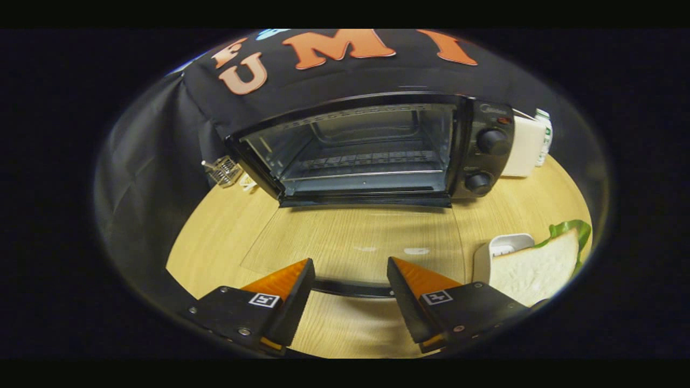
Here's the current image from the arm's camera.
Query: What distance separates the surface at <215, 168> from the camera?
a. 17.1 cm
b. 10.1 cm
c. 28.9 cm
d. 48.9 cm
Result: d
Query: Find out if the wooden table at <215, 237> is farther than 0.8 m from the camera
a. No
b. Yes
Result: a
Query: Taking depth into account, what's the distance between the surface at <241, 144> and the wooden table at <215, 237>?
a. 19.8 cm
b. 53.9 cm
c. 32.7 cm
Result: c
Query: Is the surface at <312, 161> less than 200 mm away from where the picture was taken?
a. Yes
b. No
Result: b
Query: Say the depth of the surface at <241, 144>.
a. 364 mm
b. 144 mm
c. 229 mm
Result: c
